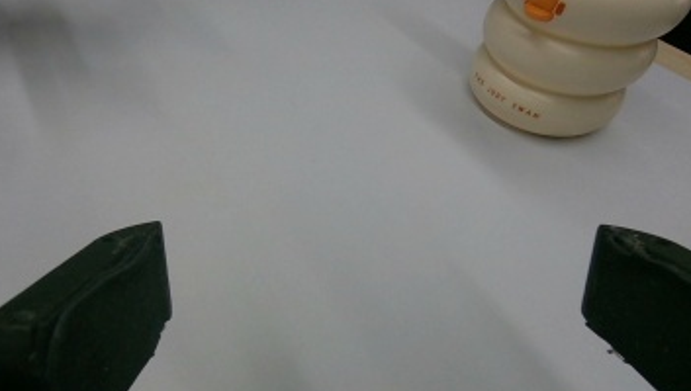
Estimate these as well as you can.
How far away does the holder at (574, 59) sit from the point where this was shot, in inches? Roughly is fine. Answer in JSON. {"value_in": 9}
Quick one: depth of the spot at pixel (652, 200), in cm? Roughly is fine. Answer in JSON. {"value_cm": 25}
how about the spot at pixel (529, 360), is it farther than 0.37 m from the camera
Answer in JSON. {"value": false}
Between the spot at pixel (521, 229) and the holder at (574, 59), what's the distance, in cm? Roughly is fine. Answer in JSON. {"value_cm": 10}
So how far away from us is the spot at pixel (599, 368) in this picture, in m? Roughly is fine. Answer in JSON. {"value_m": 0.18}
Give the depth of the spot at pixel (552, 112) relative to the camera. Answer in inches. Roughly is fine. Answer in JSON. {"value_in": 10}
